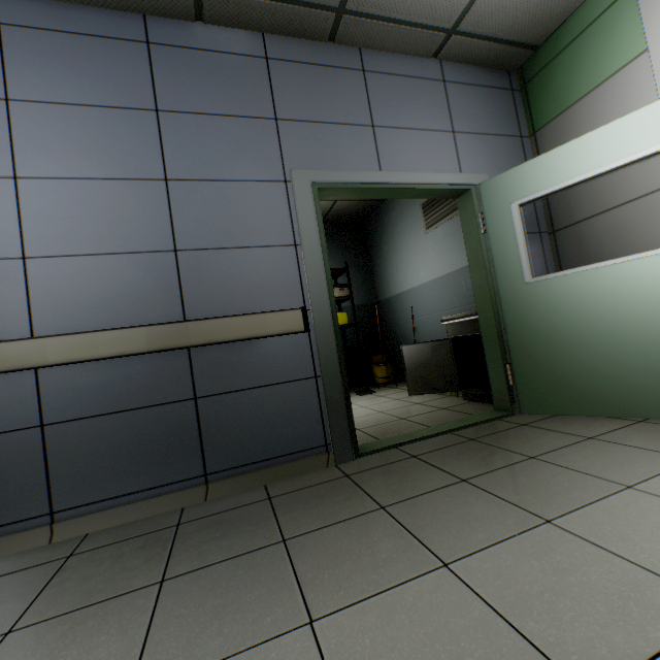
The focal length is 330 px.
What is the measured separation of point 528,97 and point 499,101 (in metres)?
0.30

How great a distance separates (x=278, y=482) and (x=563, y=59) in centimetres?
422

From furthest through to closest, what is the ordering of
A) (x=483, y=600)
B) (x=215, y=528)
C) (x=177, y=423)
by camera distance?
(x=177, y=423), (x=215, y=528), (x=483, y=600)

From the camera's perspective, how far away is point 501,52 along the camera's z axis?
3057 mm

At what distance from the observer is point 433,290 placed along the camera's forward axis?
16.3 feet

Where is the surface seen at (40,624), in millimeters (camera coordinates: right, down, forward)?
(-1049, 1067, 1196)

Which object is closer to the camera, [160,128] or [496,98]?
[160,128]

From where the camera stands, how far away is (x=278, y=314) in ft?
7.54

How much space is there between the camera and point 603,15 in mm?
2592

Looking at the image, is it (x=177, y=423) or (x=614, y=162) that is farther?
(x=614, y=162)

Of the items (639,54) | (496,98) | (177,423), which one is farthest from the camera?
(496,98)

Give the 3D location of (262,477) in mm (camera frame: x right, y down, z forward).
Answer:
(-448, 982, 2189)

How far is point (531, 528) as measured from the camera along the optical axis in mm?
1308

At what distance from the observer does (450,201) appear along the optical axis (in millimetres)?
4371

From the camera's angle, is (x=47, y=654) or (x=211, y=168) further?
(x=211, y=168)

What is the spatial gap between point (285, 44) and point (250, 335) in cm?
230

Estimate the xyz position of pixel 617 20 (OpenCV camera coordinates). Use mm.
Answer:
(2189, -2362, 2516)

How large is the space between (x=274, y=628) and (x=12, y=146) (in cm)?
281

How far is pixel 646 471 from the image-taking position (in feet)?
5.26

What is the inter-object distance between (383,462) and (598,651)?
4.89 feet

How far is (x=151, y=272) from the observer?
2127 mm

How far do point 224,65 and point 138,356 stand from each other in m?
2.17

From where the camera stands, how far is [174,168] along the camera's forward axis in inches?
88.0
